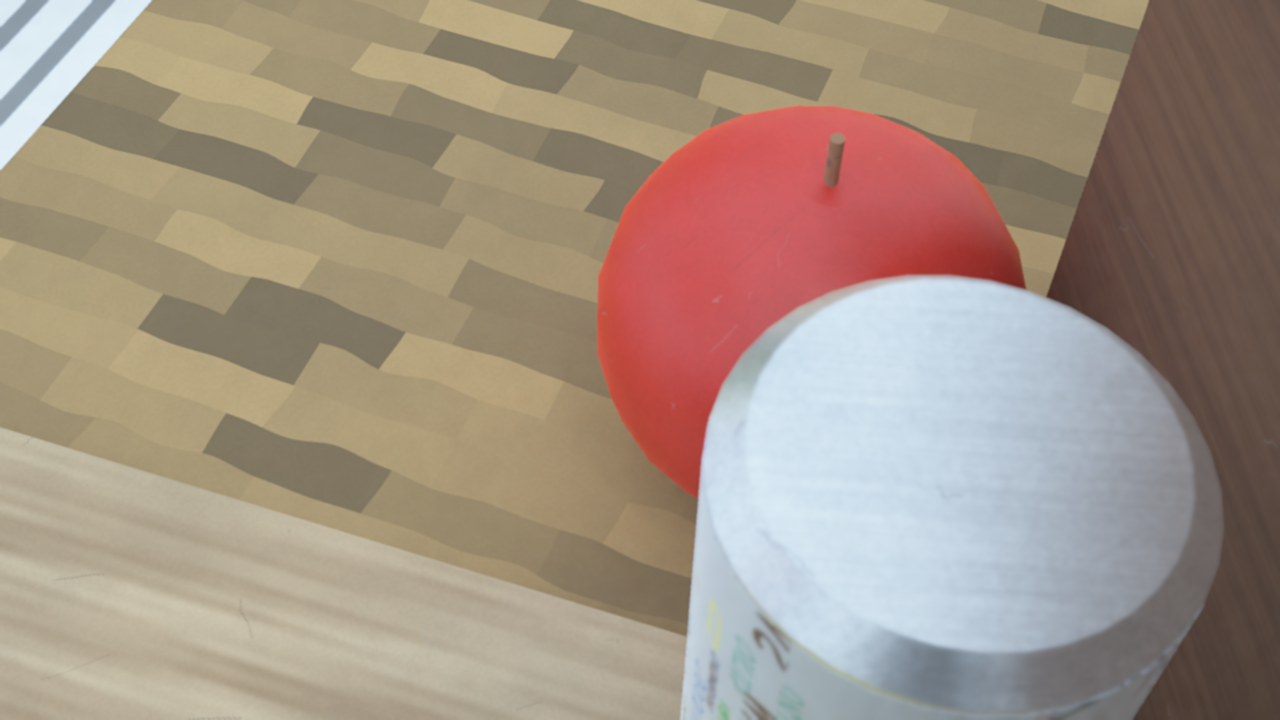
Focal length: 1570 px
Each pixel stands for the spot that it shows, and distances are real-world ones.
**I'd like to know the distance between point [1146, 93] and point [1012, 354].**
~10.1 cm

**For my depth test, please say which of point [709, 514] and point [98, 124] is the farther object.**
point [98, 124]

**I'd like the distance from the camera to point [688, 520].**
~31.0 cm

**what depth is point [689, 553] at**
~30.6 cm

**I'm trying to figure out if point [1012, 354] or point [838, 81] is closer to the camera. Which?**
point [1012, 354]

